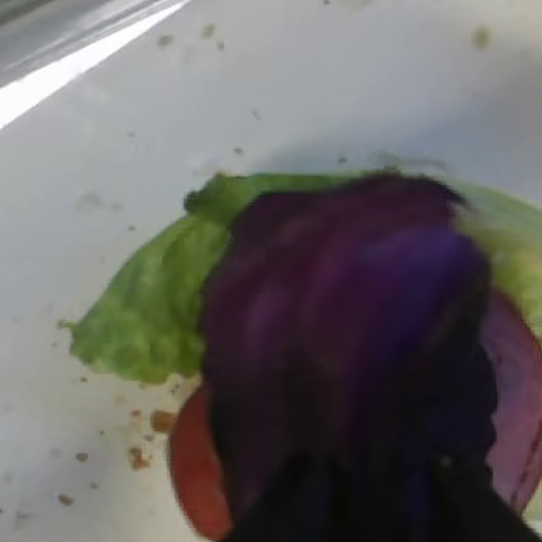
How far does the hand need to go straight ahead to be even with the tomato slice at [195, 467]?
3.0 centimeters

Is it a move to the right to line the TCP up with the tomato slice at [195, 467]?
no

